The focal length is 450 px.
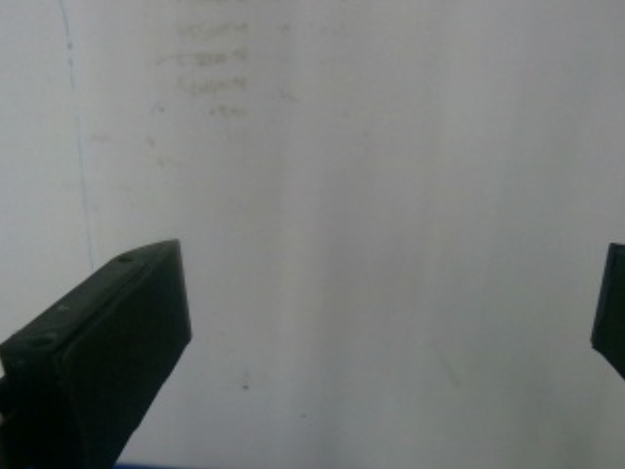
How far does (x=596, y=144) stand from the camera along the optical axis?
0.19 m

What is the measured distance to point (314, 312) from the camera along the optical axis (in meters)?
0.22

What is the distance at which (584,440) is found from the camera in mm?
232

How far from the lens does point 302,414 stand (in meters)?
0.24

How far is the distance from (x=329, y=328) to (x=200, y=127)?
11.3 cm

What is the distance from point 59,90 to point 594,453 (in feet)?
1.06

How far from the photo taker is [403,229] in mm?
207

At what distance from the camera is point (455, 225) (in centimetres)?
20.4

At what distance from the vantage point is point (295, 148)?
20.1 cm

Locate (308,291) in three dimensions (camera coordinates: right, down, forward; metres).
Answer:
(-0.002, 0.028, 0.221)

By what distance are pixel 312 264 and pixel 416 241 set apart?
5.0 cm

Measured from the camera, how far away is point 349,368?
23.1cm

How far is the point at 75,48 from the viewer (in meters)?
0.20

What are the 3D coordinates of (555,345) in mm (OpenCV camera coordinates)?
(122, 56, 218)

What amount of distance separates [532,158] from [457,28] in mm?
65

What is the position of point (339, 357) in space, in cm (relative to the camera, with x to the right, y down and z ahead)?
(1.4, 6.3, 23.0)

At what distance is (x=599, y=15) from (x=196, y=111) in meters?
0.17

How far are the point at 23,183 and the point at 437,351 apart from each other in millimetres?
215
